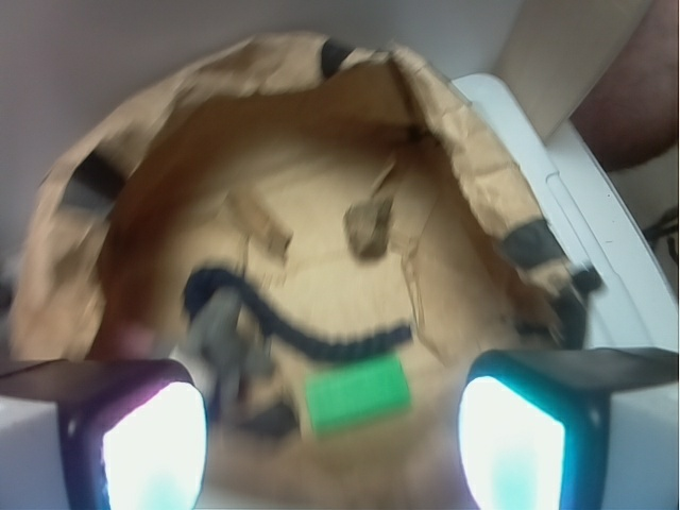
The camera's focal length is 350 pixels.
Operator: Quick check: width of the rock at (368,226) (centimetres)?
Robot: ~3.2 cm.
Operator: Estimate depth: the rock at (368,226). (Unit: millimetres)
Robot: ~228 mm.
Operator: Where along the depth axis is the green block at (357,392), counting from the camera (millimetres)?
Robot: ~206 mm.
